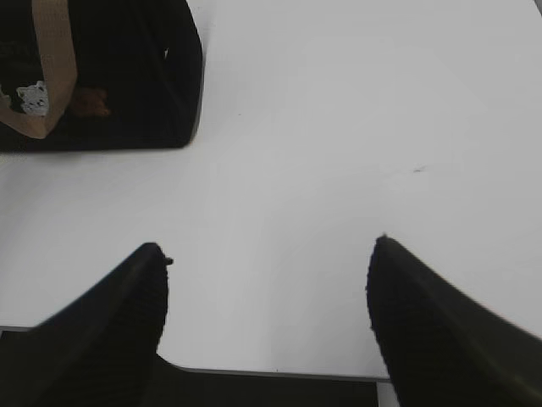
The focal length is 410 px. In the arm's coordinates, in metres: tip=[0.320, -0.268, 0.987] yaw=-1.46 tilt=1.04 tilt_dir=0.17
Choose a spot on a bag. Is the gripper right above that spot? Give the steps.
Bag: at (128, 76)
Spot straight below the gripper: (295, 396)
Gap right in the picture ≈ -0.130 m
Gap up in the picture ≈ 0.244 m
Picture right, in the arm's axes = (cos(yaw), sin(yaw)) = (cos(-1.46), sin(-1.46)) = (0.111, -0.994)
Picture up, in the arm's axes = (-sin(yaw), cos(yaw)) = (0.994, 0.111)
Move = gap right * picture right + gap up * picture up = -0.130 * (0.111, -0.994) + 0.244 * (0.994, 0.111) = (0.228, 0.156) m
Target = tip + move = (0.320, -0.268) + (0.228, 0.156) = (0.548, -0.112) m
Distance to move = sqrt(0.228^2 + 0.156^2) = 0.276 m
Lined up (within 0.02 m)? 0.276 >= 0.02, so no
